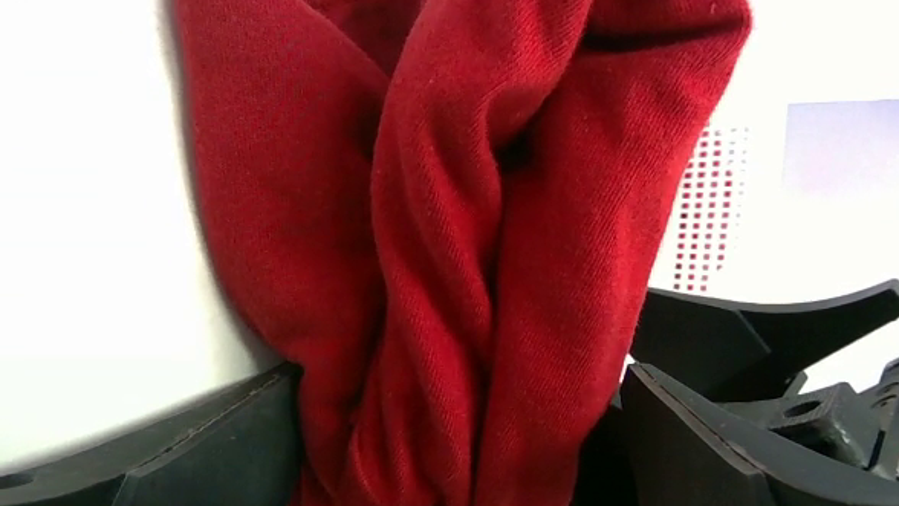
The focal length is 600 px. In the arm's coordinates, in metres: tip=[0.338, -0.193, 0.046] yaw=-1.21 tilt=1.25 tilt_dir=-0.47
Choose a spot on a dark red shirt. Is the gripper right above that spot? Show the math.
Dark red shirt: at (505, 159)
Spot straight below the gripper: (460, 374)
Gap right in the image ~ -0.024 m, after correcting for the viewing angle (in raw pixels, the point is right of the landing spot)
Gap up in the image ~ 0.051 m
Image right, in the arm's axes = (cos(yaw), sin(yaw)) = (cos(-1.21), sin(-1.21)) = (0.353, -0.936)
Image up, in the arm's axes = (-sin(yaw), cos(yaw)) = (0.936, 0.353)
Move = gap right * image right + gap up * image up = -0.024 * (0.353, -0.936) + 0.051 * (0.936, 0.353) = (0.039, 0.040) m
New position = tip + move = (0.338, -0.193) + (0.039, 0.040) = (0.377, -0.153) m
Length of the move = sqrt(0.039**2 + 0.040**2) = 0.056 m
Lined up (within 0.02 m)? 0.056 >= 0.02, so no
